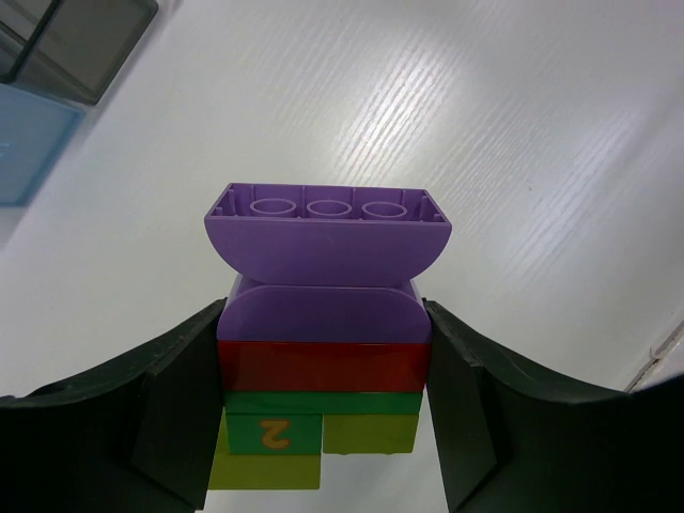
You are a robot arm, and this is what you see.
In camera coordinates, the point at (x=361, y=359) has a depth of 0.12 m.
Along the camera's viewing axis, the point at (x=190, y=61) is 0.24 m out.
As far as I can tell, the point at (x=389, y=326) is 0.12 m from the camera.
